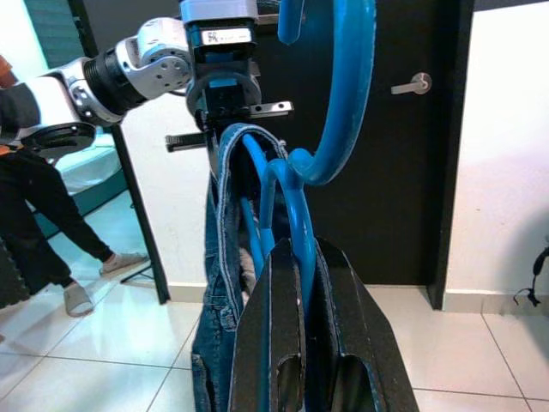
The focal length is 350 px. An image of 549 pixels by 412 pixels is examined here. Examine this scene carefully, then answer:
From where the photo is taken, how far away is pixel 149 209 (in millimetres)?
1158

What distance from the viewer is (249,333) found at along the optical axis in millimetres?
68

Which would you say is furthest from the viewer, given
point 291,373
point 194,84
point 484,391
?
point 484,391

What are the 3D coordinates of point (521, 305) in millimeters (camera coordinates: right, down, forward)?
(751, 328, 1029)

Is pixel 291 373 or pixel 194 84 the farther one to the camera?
pixel 194 84

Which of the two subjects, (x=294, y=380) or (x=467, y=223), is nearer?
(x=294, y=380)

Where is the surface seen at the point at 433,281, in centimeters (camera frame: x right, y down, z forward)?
(51.5, 27.1, 110.1)

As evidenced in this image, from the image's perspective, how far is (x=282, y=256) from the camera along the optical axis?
8.3cm

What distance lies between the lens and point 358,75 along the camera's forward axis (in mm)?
61

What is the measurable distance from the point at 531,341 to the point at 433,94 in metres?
0.76

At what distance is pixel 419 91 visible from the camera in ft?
3.11

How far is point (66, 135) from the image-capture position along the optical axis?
0.33 metres

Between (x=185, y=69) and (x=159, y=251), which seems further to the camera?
(x=159, y=251)

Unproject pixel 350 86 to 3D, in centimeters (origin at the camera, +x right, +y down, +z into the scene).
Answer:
(1.4, -2.0, 6.2)

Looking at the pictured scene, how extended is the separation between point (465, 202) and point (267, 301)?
3.491 ft

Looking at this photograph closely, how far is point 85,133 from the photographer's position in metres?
0.34

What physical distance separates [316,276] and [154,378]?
1.10m

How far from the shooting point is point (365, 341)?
66 mm

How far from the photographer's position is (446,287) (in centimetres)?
107.3

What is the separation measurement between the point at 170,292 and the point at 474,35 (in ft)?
4.05

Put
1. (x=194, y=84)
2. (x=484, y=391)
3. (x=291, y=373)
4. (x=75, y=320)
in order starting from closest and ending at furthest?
(x=291, y=373)
(x=194, y=84)
(x=484, y=391)
(x=75, y=320)

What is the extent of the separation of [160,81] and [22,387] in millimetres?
1195

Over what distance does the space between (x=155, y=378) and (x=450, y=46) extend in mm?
1229
